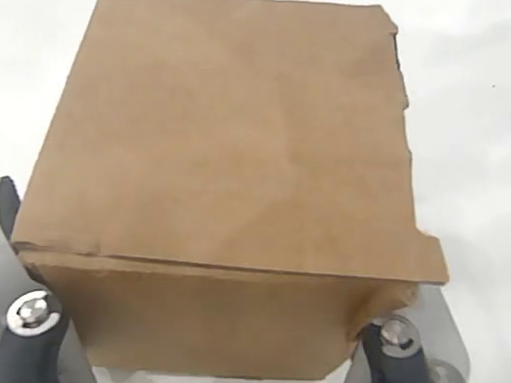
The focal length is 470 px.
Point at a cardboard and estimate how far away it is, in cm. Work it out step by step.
Position in the image: (217, 212)
Opposite edges: (32, 171), (412, 199)
Size in pixels = sqrt((412 - 32)**2 + (199 - 171)**2) = 381 px
Physical size ~ 7.7 cm
Depth = focal length * physical size / size in pixels = 470 * 7.7 / 381 = 9.5 cm
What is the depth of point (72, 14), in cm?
24.3
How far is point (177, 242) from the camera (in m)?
0.086
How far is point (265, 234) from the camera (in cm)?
8.8
